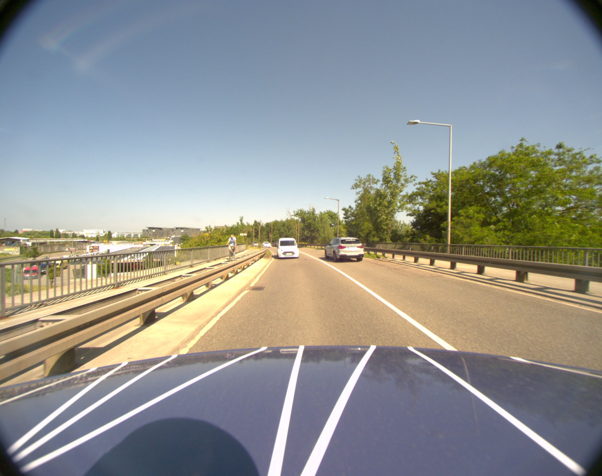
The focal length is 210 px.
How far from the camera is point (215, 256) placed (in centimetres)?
1440

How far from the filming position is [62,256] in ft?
236

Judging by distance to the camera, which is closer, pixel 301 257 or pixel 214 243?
pixel 301 257

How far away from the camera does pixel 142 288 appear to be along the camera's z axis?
6779mm

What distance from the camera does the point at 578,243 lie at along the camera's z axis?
1156 cm

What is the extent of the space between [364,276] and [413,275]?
2030mm

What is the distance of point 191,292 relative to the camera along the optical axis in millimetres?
4498

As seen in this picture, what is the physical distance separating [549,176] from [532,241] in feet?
12.2

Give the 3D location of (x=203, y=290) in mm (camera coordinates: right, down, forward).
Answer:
(-2358, 1185, 5030)

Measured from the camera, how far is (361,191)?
30.2m

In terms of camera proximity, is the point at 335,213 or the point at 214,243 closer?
the point at 214,243

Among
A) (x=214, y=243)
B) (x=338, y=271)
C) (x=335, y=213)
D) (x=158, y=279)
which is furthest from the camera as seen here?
(x=335, y=213)

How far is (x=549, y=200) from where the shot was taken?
12343 mm

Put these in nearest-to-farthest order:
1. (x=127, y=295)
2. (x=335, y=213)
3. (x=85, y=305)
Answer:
(x=85, y=305), (x=127, y=295), (x=335, y=213)

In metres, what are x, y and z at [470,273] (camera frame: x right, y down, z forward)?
(6.94, 1.35, 8.70)

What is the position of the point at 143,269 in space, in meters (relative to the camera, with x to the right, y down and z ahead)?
(-5.44, 0.98, 7.24)

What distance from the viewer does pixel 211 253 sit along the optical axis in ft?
44.8

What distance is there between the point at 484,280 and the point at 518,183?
965 centimetres

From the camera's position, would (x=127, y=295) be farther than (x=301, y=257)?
No

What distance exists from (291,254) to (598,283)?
14.8 meters

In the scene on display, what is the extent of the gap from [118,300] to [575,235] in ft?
61.5

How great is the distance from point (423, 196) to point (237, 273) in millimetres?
21464

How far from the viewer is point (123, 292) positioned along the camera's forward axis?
20.9 ft
